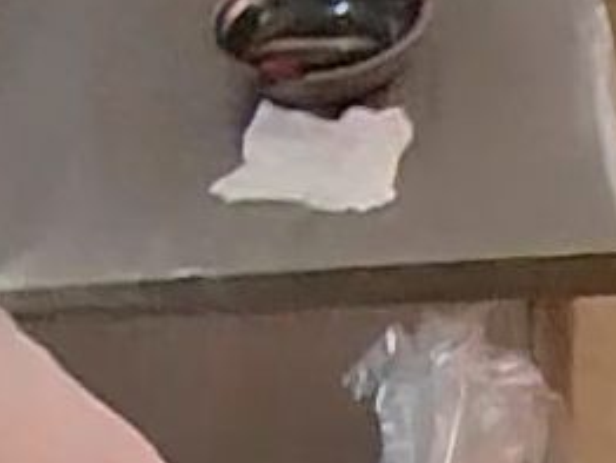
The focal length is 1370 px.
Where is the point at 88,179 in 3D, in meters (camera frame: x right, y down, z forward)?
(-0.232, -0.055, 1.472)

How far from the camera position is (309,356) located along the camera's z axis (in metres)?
1.618

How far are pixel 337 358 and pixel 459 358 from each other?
0.438 metres

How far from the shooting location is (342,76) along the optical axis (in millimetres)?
1205

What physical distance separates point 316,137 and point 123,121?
0.995 feet

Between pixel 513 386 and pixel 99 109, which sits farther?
pixel 99 109

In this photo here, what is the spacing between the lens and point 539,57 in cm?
129.3

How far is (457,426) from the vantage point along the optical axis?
3.954 feet

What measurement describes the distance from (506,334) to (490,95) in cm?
22.1

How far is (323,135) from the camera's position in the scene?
3.987ft

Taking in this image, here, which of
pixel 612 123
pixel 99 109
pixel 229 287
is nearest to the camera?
pixel 229 287

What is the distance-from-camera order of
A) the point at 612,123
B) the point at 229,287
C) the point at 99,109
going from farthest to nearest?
the point at 99,109 > the point at 612,123 > the point at 229,287

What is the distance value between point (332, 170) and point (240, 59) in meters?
0.183

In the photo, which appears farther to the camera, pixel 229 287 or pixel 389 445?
pixel 389 445

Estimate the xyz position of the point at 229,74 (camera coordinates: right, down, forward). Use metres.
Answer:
(-0.074, -0.149, 1.297)

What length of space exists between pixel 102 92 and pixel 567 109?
21.18 inches

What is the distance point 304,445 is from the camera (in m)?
1.684

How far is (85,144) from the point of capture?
1473 millimetres

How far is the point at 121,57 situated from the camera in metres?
1.496

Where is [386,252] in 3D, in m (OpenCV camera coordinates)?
(0.063, 0.017, 1.101)

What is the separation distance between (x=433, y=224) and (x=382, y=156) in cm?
9.2

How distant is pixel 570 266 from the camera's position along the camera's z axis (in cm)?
106.5

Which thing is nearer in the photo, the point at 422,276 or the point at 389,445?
the point at 422,276
